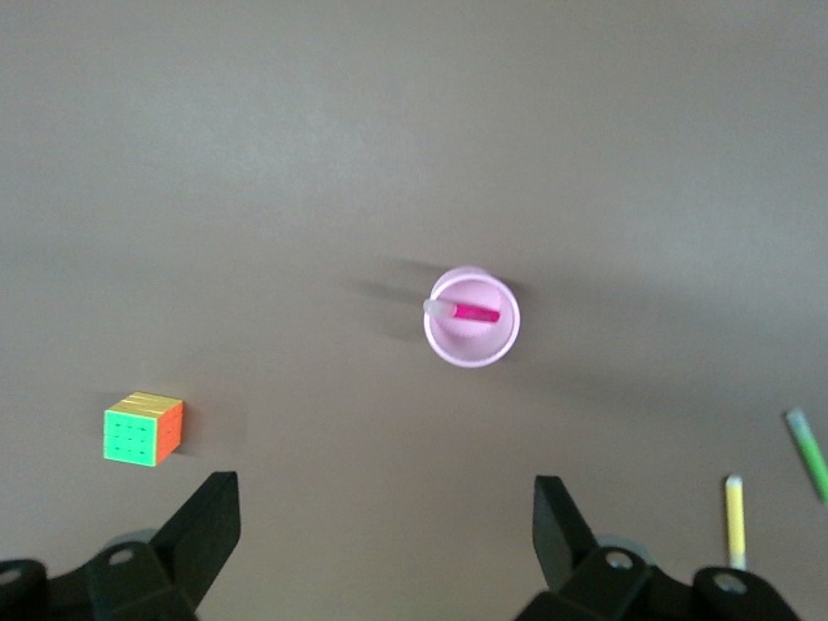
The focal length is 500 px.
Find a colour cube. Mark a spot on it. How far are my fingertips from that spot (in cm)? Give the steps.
Where the fingertips would meet: pixel (386, 505), depth ≈ 16.4 cm
Colour cube: pixel (144, 428), depth ≈ 55.2 cm
Forward = object depth - fingertip depth = 55.2 - 16.4 = 38.8 cm
Right of the fingertips ≈ -29.2 cm
Down from the fingertips ≈ 6.3 cm
Total distance = √(forward² + right² + down²) = √(38.8² + (-29.2)² + 6.3²) = 49.0 cm
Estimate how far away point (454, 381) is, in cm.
58.9
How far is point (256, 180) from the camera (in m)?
0.551
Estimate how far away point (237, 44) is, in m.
0.524
